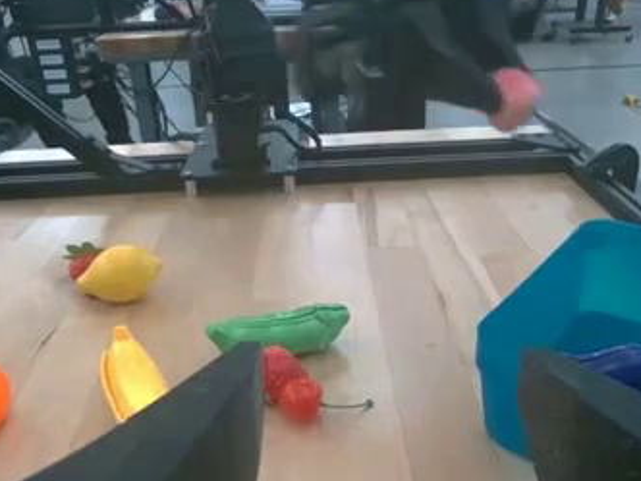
**Would a small rightward shift of the gripper, as seen by the wrist camera, take it toward or away from the banana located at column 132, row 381?**
Away from

**Passing an item from the spot of the banana to the spot of the purple eggplant, which image direction does it move: right or left?**
Right

**If this photo were rotated 180 degrees, would the purple eggplant end up right of centre?**
No

